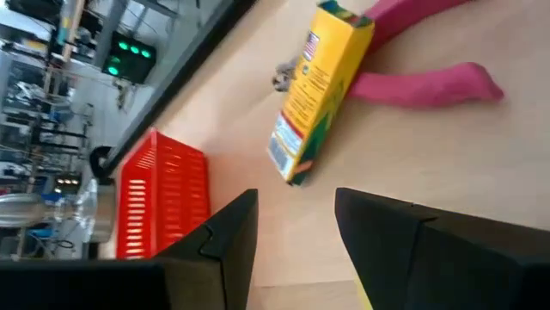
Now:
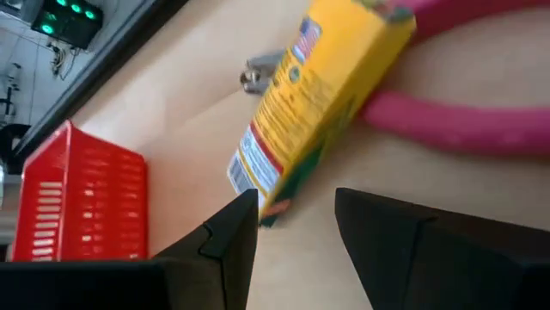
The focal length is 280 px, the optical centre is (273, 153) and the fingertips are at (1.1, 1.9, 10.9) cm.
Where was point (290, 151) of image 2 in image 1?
[307, 122]
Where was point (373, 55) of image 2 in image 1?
[350, 50]
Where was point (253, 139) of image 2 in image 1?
[282, 120]
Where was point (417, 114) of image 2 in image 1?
[384, 83]
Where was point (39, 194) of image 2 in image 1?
[131, 189]
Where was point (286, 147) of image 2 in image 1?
[304, 120]
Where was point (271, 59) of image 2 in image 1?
[294, 63]
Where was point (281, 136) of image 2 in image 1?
[301, 112]
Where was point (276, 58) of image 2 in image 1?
[296, 62]
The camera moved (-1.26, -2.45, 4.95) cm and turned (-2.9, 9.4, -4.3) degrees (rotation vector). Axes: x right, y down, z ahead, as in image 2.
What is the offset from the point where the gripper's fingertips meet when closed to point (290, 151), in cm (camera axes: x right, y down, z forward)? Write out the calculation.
In image 1: (307, 122)
Lens distortion: small
Without the rotation = (307, 122) rotated by (2.9, -9.4, 4.3) degrees = (264, 109)
Parallax in y = 109 - 151 = -42 px
Pixels from centre = 109 - 153 = -44 px
Depth = (focal length * move down - pixels from centre * move ahead) / parallax = (280 * (-2.45) - (-44) * 4.95) / (-42) = (-686 - (-217.8)) / (-42) = -468.2 / (-42) = 11.1 cm
Right of the camera = (x - centre x) * depth / focal length = (290 - 273) * 11.1 / 280 = 0.7 cm
Down from the camera = (y - centre y) * depth / focal length = (151 - 153) * 11.1 / 280 = -0.1 cm
Offset = (right, down, depth) - fingertips = (0.7, -0.1, 11.1) - (1.1, 1.9, 10.9) = (-0.4, -2.0, 0.2) cm
Would the fingertips close on that exact spot? maybe
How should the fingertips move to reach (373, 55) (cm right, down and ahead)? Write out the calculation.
In image 1: (350, 50)
Lens distortion: small
Without the rotation = (350, 50) rotated by (2.9, -9.4, 4.3) degrees = (311, 42)
Parallax in x = 311 - 373 = -62 px
Pixels from centre = 311 - 273 = 38 px
Depth = (focal length * move right - pixels from centre * move ahead) / parallax = (280 * (-1.26) - 38 * 4.95) / (-62) = (-352.8 - 188.1) / (-62) = -540.9 / (-62) = 8.7 cm
Right of the camera = (x - centre x) * depth / focal length = (373 - 273) * 8.7 / 280 = 3.1 cm
Down from the camera = (y - centre y) * depth / focal length = (55 - 153) * 8.7 / 280 = -3.0 cm
Offset = (right, down, depth) - fingertips = (3.1, -3.0, 8.7) - (1.1, 1.9, 10.9) = (2.0, -4.9, -2.2) cm
Would the fingertips close on that exact spot? no
